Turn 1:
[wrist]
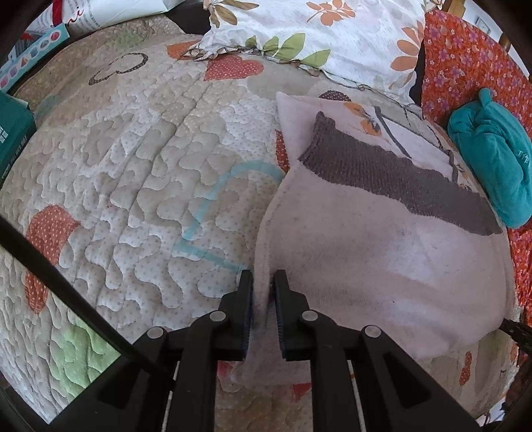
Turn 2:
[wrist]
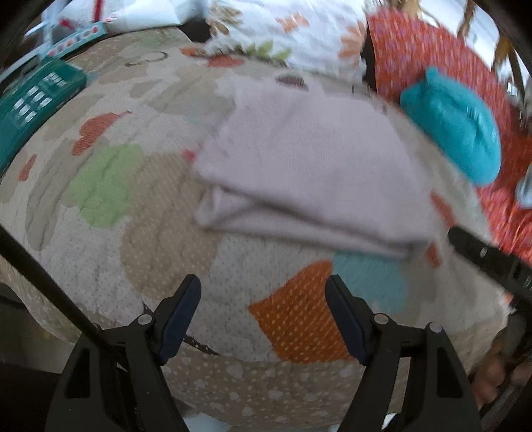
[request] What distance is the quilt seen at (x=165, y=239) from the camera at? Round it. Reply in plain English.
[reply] In this image, the depth of the quilt seen at (x=165, y=239) is roughly 14 centimetres.
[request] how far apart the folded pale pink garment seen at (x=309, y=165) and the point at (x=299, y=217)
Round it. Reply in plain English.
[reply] A straight line from the folded pale pink garment seen at (x=309, y=165) to the point at (x=299, y=217) would be 4 centimetres long.
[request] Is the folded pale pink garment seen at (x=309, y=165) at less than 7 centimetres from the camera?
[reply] no
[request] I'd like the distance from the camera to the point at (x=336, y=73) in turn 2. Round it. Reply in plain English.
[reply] From the lens, the point at (x=336, y=73) in turn 2 is about 38 centimetres away.
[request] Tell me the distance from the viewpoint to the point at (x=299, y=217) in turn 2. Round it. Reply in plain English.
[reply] The picture puts the point at (x=299, y=217) in turn 2 at a depth of 15 centimetres.
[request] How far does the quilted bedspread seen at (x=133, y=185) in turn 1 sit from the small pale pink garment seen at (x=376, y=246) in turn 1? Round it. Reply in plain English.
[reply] A straight line from the small pale pink garment seen at (x=376, y=246) in turn 1 to the quilted bedspread seen at (x=133, y=185) in turn 1 would be 19 centimetres long.
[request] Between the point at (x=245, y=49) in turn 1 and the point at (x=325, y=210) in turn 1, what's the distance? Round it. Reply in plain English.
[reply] The point at (x=245, y=49) in turn 1 and the point at (x=325, y=210) in turn 1 are 30 centimetres apart.
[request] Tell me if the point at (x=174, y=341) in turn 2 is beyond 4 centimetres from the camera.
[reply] yes
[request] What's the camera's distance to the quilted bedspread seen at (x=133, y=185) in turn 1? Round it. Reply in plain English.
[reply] From the lens, the quilted bedspread seen at (x=133, y=185) in turn 1 is about 13 centimetres away.
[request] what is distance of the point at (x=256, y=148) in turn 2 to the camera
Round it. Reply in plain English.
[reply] As far as I can tell, the point at (x=256, y=148) in turn 2 is 15 centimetres from the camera.
